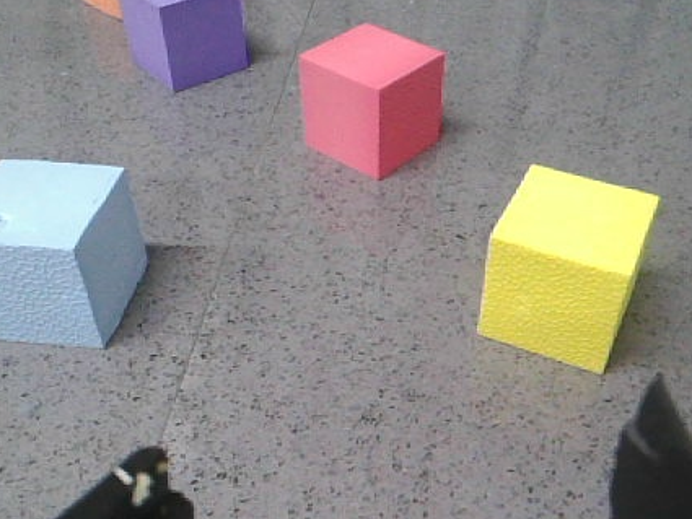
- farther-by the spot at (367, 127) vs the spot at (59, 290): 0.104 metres
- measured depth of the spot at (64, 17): 0.648 metres
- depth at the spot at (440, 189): 0.467 metres
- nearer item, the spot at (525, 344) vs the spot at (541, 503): the spot at (541, 503)
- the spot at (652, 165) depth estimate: 0.482 metres
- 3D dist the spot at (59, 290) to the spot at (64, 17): 0.372 metres
